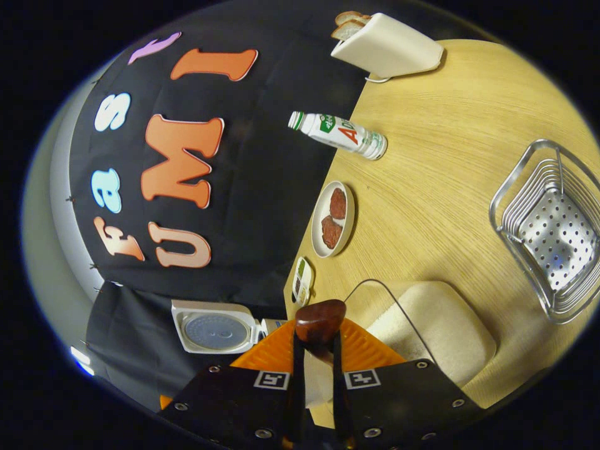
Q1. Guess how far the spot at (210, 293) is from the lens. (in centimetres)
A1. 110.3 centimetres from the camera.

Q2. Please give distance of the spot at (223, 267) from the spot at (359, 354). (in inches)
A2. roughly 40.0 inches

